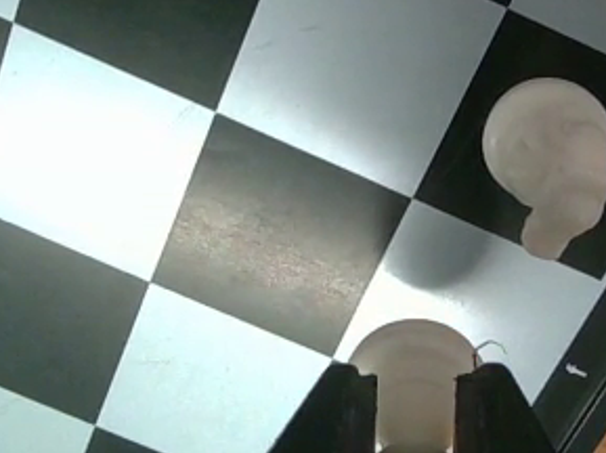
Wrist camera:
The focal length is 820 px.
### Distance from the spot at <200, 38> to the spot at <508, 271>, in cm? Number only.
5.8

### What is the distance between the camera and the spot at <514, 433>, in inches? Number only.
2.9

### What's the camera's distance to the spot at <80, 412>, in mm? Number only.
152

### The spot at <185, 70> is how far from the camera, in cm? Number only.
12.0

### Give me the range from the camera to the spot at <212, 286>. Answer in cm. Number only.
13.6

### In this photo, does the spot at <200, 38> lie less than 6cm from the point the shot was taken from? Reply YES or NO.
NO.

